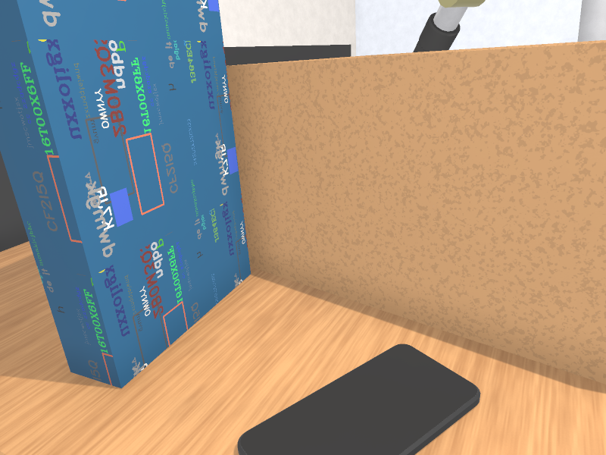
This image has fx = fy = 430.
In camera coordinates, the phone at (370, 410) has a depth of 28.1 cm.
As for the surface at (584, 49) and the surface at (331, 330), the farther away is the surface at (331, 330).
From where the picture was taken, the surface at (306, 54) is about 125.4 cm away.
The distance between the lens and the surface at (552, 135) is 27.1 cm.
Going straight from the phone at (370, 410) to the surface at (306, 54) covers 115.4 cm.
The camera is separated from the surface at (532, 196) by 29.0 cm.
